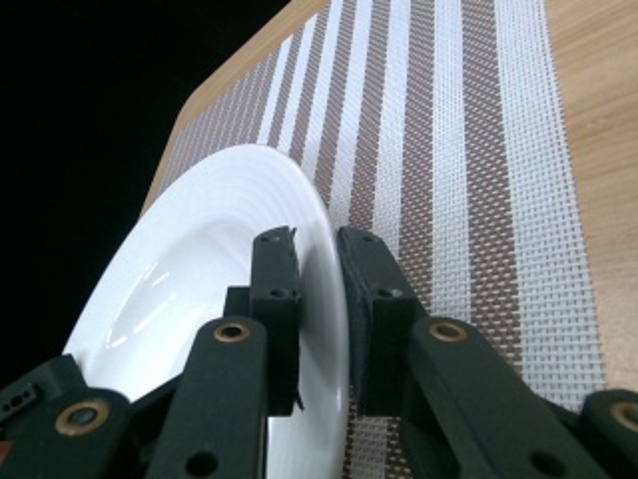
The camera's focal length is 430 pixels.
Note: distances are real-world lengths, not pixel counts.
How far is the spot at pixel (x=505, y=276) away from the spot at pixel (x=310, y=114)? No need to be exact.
Around 14 cm.
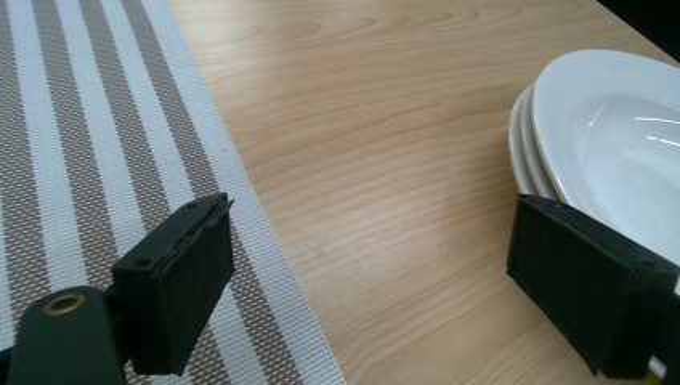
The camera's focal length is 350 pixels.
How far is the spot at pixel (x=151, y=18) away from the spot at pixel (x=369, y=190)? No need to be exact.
Around 17 cm.
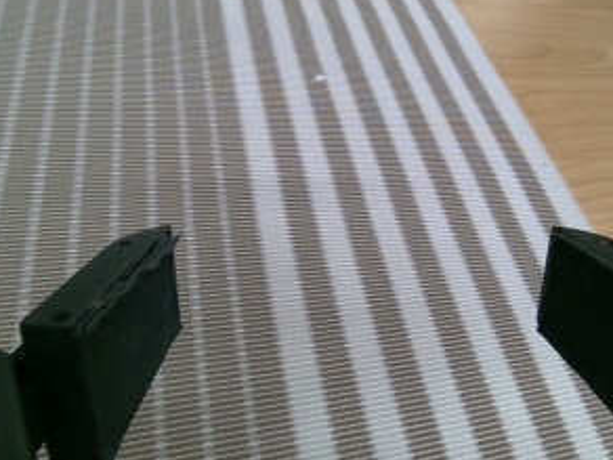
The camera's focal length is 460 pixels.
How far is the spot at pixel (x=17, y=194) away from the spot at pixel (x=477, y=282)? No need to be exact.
Around 17 cm.
